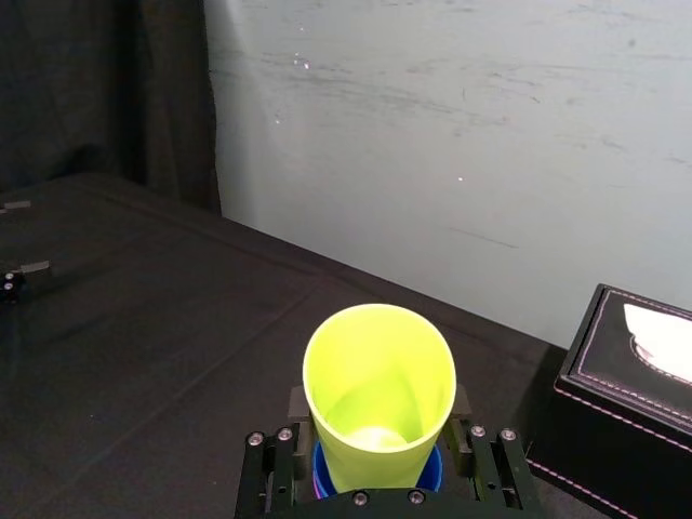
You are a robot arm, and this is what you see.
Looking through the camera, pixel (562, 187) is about 591 millimetres away.
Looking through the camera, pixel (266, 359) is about 396 millimetres away.
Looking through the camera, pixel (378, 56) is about 669 millimetres away.
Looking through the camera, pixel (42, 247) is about 561 millimetres away.
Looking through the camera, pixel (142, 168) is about 867 millimetres away.
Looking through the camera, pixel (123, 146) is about 811 millimetres away.
